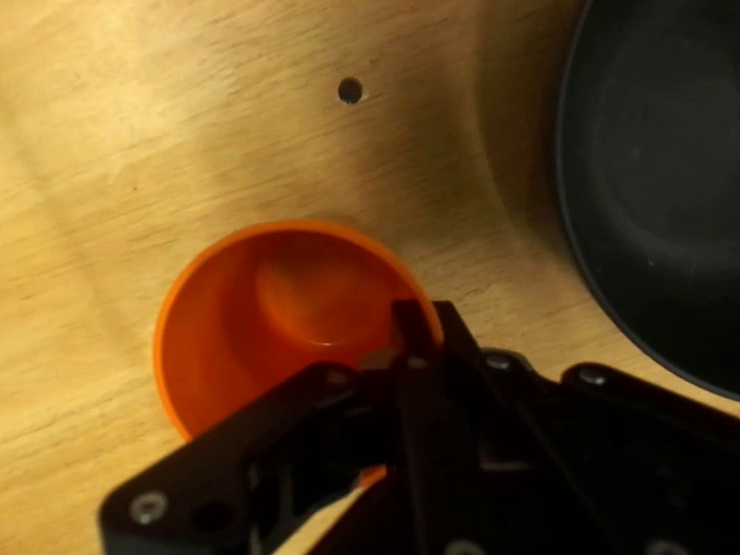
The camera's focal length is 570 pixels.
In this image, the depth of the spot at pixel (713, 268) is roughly 0.231 m.
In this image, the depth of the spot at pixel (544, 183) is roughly 0.226 m.
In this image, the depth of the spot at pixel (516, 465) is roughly 0.102 m.
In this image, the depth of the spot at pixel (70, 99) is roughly 0.209 m.
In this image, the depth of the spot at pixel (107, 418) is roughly 0.239 m.
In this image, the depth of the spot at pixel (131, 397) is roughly 0.237 m.
